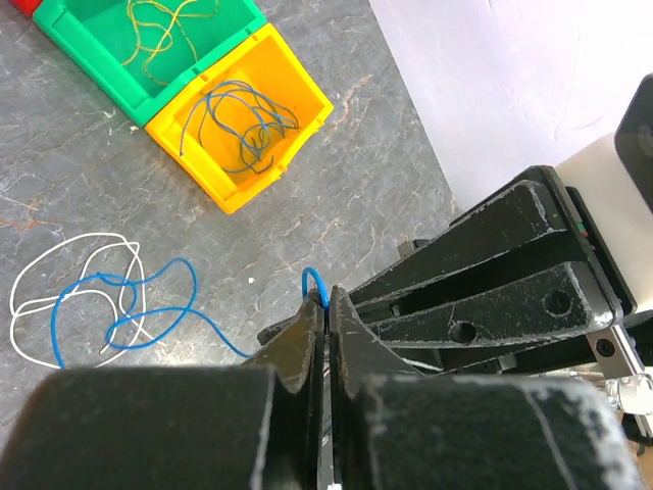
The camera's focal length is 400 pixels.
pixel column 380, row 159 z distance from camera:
65 cm
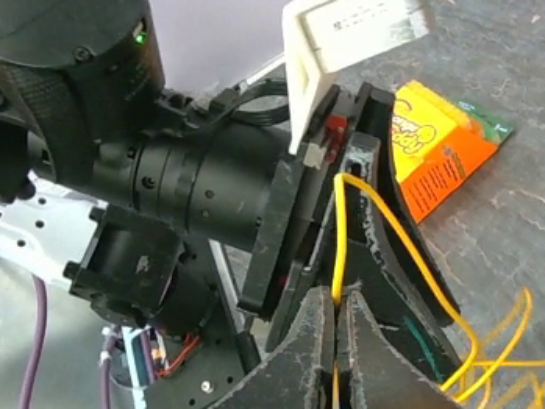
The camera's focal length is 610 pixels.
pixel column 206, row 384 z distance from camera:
53 cm
